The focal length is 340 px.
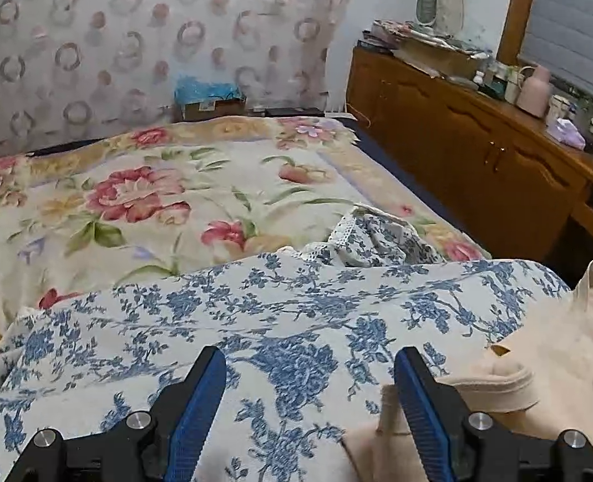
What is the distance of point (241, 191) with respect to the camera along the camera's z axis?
0.821 meters

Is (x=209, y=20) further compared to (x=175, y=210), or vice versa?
(x=209, y=20)

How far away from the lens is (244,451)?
0.477 ft

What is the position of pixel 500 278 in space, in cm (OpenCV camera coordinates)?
(18.2, 3.0, 26.8)

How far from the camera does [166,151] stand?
37.62 inches

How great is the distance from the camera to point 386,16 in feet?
5.419

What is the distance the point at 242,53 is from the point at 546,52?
1.521 metres

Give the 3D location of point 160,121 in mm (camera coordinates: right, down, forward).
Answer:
(-703, -628, 1602)

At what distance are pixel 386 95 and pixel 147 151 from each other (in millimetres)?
1226

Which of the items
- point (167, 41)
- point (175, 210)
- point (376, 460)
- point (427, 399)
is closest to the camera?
point (427, 399)

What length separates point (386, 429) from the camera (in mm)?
133

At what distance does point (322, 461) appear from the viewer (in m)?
0.145

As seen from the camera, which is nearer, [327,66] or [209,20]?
[209,20]

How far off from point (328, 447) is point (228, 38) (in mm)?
1767

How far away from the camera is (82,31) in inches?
44.99

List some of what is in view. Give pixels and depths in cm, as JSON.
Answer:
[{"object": "cardboard box", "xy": [210, 107], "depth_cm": 148.8}]

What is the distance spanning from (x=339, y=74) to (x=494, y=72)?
2.857 feet

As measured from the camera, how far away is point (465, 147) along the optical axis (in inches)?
50.07
